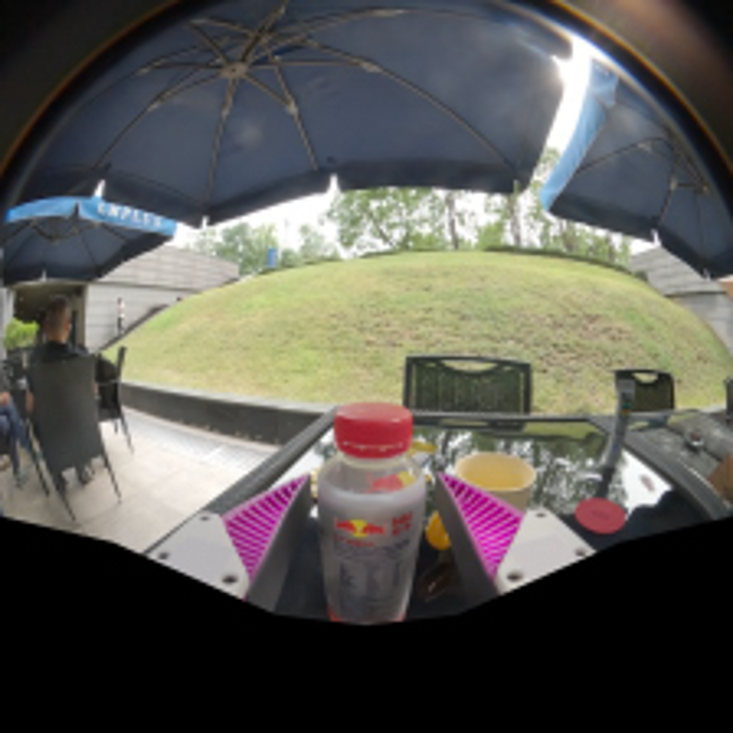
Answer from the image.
### Quick one: pixel (446, 181) or pixel (571, 322), which is farther out from the camera?
Pixel (571, 322).

### Looking at this photo, is pixel (364, 557) or pixel (436, 341) farther from where the picture was taken?
Pixel (436, 341).

### I want to know how far pixel (384, 515) is from the camera.
0.12 m.

